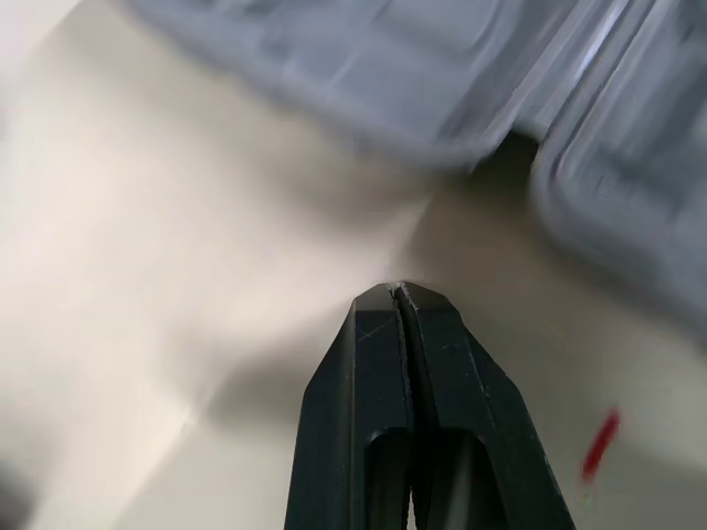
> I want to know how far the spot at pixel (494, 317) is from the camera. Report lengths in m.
About 0.094 m.
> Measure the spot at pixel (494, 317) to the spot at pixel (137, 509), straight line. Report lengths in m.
Just about 0.085 m.
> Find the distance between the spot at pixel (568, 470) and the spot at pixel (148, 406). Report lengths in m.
~0.089 m
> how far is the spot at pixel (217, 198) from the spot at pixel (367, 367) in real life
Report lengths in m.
Around 0.062 m, point to point.
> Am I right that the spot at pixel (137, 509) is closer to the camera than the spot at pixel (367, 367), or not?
no
